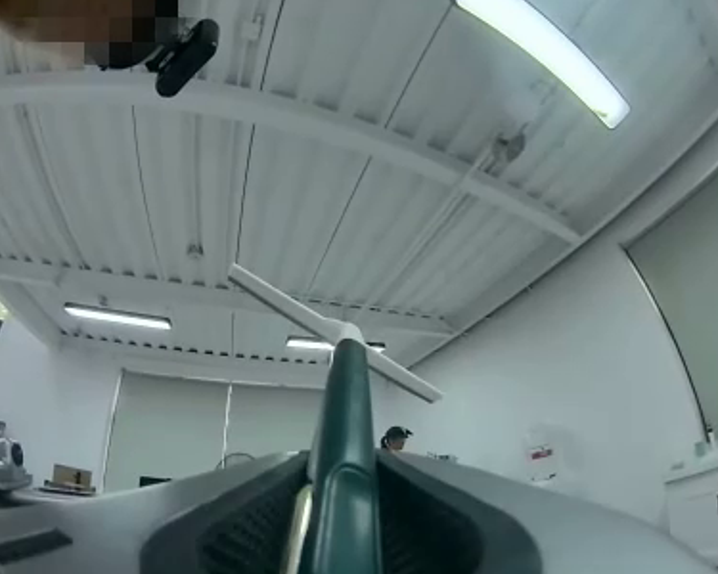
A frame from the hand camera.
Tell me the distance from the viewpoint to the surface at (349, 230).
~2.22 m.
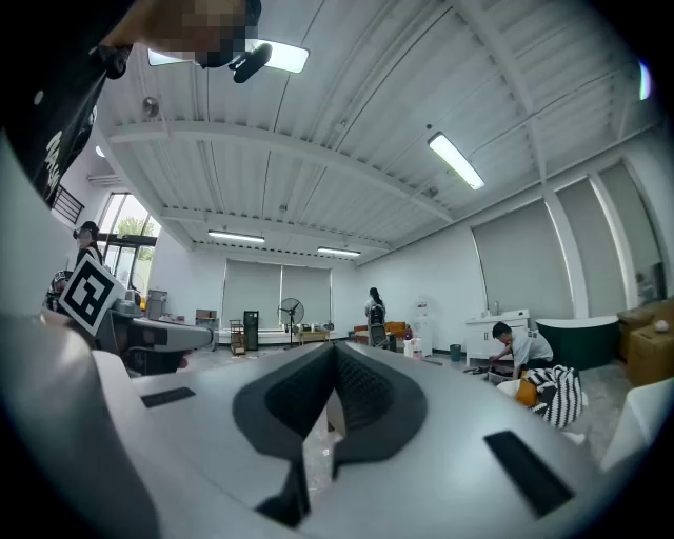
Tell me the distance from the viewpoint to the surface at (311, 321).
~4.83 m.
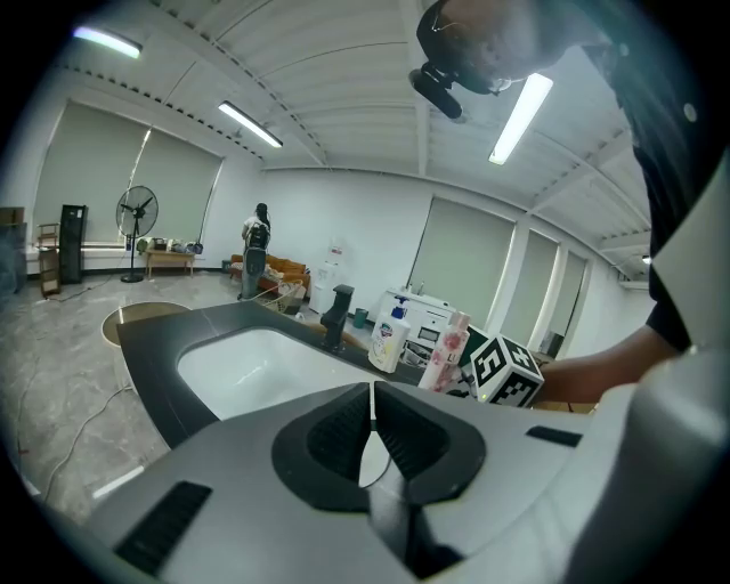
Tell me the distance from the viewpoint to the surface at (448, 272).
~2.68 m.
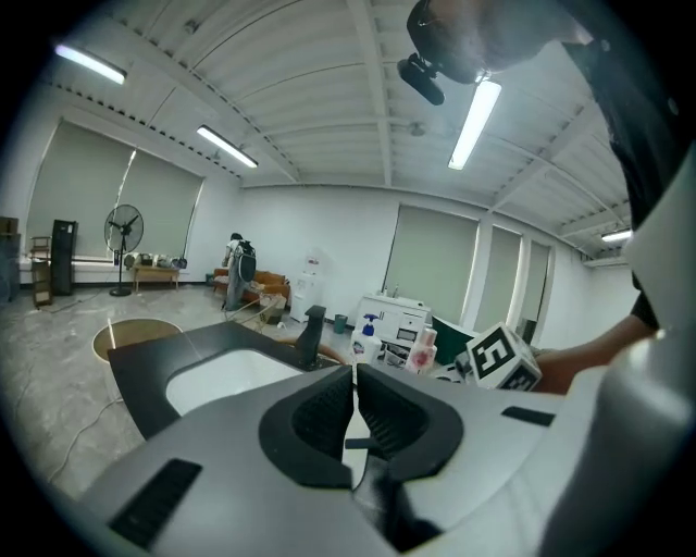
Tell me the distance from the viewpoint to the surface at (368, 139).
~1.75 m.
